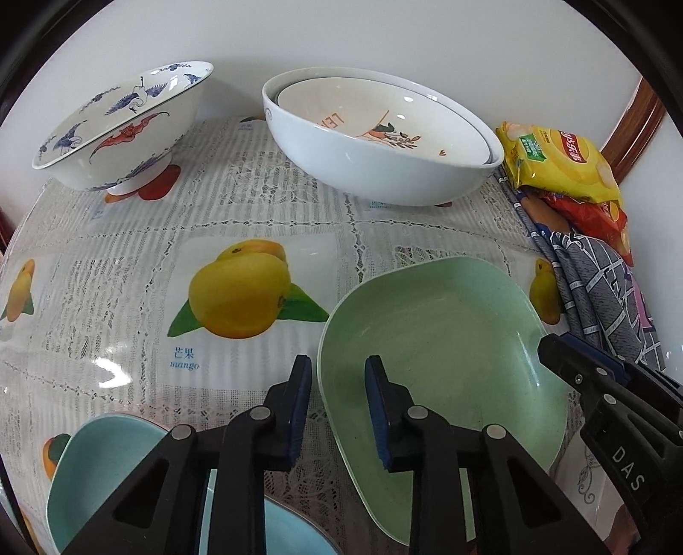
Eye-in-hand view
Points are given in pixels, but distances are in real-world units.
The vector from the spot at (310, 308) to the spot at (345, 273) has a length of three centimetres.
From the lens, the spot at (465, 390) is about fourteen centimetres away.
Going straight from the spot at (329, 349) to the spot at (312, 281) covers five centimetres.
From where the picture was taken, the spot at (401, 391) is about nine centimetres away.
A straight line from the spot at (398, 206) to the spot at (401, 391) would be fifteen centimetres long.
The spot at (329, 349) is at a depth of twelve centimetres.
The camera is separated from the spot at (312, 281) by fifteen centimetres.
